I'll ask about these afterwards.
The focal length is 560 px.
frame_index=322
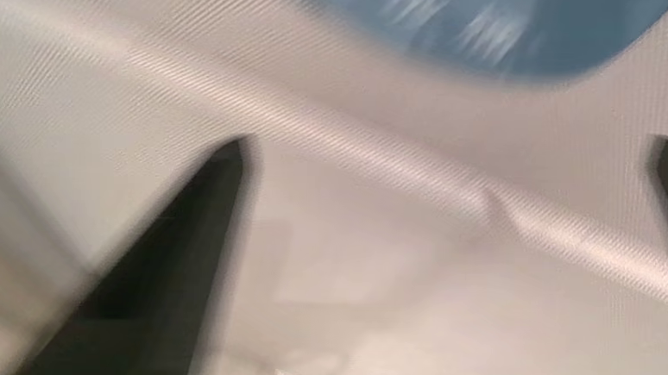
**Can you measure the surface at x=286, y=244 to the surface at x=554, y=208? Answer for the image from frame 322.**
5.2 in

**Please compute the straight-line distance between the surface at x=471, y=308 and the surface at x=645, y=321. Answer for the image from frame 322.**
3.3 in

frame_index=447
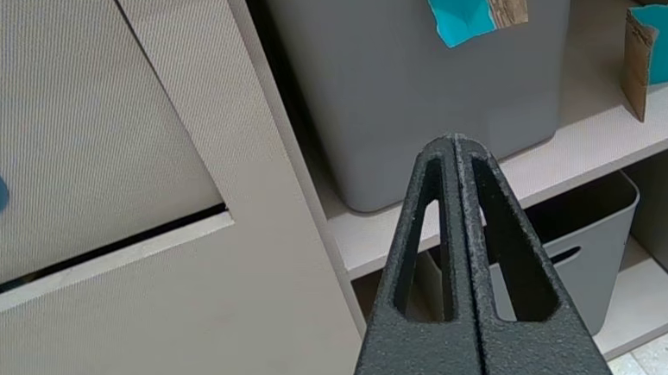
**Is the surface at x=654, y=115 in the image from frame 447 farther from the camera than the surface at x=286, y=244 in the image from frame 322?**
yes

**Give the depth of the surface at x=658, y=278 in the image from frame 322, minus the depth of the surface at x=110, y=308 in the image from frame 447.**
-8.7 in

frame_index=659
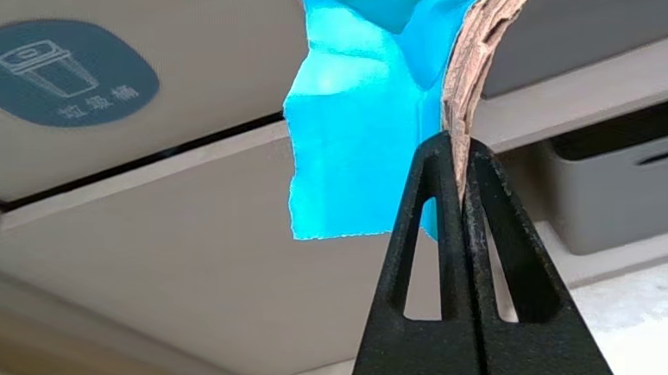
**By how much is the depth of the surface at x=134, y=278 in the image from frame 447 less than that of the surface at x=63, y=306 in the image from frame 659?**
7.0 in

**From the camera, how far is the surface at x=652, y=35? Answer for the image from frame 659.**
18.9 in

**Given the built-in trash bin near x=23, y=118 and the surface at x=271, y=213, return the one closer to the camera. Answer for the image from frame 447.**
the built-in trash bin near x=23, y=118

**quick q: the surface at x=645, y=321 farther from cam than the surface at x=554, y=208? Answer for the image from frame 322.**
yes

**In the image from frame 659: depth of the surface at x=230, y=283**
24.2 in

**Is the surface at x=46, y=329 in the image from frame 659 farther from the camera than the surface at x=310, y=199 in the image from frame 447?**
yes

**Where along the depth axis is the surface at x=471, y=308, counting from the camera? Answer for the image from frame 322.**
11.3 in

